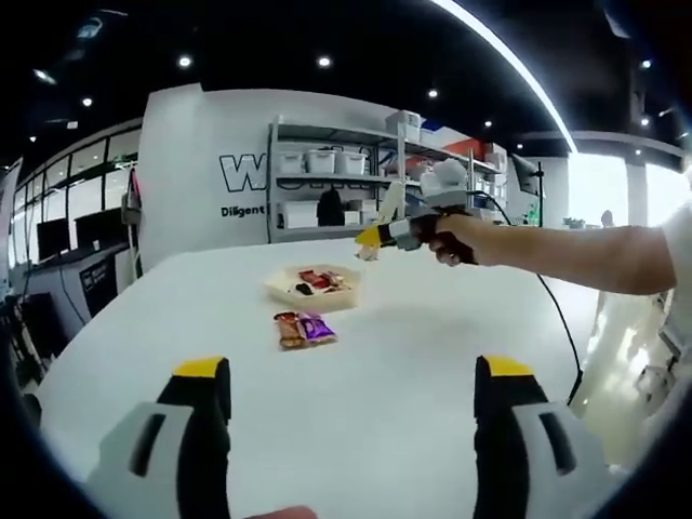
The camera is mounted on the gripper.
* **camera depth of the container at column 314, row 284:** 19 inches.
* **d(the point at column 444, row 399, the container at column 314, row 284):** 14 inches.
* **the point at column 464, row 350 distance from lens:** 11 inches.
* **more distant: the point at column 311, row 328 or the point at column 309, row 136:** The point at column 309, row 136.
